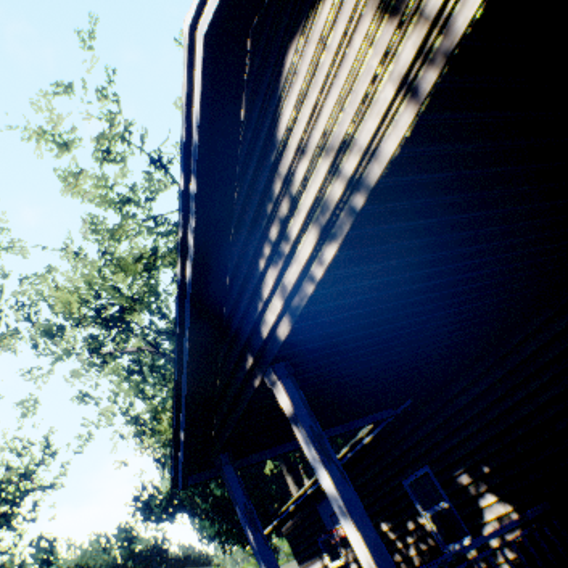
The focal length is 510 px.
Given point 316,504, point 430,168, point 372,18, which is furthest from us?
point 316,504

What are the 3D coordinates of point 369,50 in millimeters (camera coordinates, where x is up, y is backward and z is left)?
(1554, -3706, -549)

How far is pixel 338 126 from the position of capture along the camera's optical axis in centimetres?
407

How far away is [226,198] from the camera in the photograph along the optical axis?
5.57 metres

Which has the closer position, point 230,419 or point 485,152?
point 485,152

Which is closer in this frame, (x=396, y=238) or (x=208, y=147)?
(x=396, y=238)

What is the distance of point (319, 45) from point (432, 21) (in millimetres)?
1078

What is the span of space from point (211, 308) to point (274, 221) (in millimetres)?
1640

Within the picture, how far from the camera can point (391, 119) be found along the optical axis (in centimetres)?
362

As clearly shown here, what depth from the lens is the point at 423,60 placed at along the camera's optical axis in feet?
11.0

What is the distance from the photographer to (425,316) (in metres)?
6.43

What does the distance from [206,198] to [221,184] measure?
0.70 feet

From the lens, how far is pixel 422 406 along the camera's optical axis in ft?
34.8

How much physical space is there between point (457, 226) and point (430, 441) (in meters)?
7.07

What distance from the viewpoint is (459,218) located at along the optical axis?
4.79 m

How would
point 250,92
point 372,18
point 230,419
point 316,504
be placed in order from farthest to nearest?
point 316,504 → point 230,419 → point 250,92 → point 372,18

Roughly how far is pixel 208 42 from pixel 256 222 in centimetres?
167

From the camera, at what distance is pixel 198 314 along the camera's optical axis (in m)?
6.09

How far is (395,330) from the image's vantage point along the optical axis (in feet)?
20.8

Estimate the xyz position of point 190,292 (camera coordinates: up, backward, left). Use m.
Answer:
(-0.10, -5.72, 1.06)

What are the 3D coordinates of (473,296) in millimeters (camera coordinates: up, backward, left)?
(-184, -6648, -2286)

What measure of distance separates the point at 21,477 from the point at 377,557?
168 ft

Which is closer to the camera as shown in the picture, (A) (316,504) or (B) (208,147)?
(B) (208,147)
